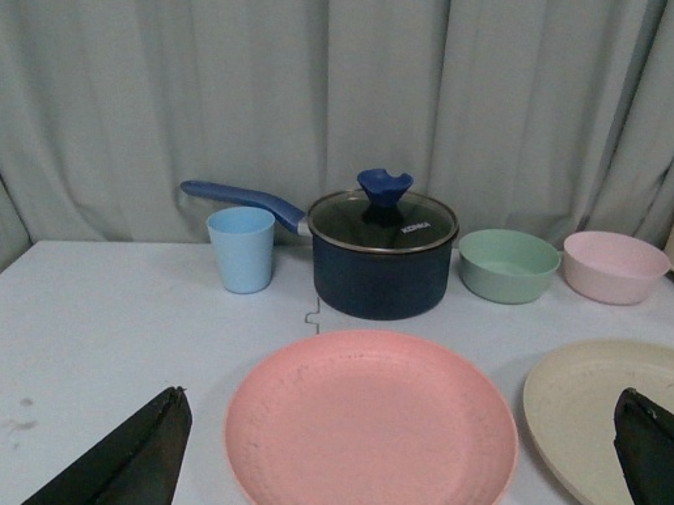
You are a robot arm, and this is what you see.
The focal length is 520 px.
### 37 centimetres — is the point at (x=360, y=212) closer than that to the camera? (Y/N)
N.

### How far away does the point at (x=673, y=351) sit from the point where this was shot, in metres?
0.476 metres.

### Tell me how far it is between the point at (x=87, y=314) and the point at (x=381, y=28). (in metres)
0.442 metres.

